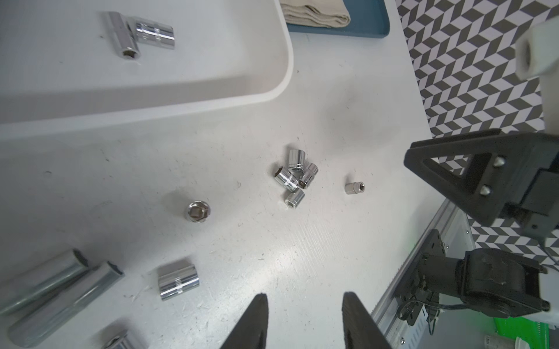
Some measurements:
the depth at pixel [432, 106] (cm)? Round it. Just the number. 52
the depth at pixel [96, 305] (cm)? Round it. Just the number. 13
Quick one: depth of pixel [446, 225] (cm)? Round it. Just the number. 46
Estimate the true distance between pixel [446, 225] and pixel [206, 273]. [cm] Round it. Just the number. 53
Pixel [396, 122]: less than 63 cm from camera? Yes.
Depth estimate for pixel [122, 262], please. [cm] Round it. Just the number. 14
